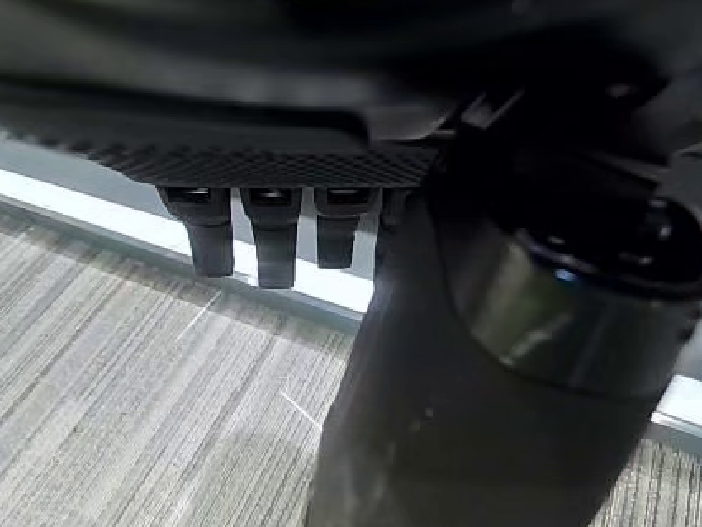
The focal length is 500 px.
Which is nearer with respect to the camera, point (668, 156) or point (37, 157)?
point (668, 156)

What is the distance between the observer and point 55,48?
0.153 feet

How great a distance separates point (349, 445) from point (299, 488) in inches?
18.99

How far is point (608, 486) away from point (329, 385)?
525mm

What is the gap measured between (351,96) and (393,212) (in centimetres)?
3.7

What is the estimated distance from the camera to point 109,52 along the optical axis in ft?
0.16

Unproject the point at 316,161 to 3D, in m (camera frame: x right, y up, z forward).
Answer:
(-0.005, 0.015, 0.073)

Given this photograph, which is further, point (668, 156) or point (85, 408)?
point (85, 408)

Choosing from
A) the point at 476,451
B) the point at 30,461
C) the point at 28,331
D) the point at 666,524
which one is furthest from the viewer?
the point at 28,331

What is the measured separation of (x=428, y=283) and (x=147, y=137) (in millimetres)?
41

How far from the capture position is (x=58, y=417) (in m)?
0.57

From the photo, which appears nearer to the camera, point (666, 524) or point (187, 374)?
point (666, 524)

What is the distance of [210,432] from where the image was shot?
0.55 metres

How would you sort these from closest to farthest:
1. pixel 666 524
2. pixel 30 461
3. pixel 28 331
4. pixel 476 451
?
pixel 476 451
pixel 666 524
pixel 30 461
pixel 28 331

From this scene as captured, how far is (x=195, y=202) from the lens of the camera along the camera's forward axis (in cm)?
11.7

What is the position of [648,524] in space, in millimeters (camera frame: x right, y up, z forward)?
(273, -242, 480)

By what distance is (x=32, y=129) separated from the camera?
5.9 centimetres

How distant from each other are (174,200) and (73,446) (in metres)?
0.57

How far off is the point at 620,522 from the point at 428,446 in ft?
1.74

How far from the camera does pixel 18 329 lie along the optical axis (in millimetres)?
661

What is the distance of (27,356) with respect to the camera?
0.63 meters

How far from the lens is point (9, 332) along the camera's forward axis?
658mm

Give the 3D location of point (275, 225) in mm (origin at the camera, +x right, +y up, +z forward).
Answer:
(-22, 11, 141)
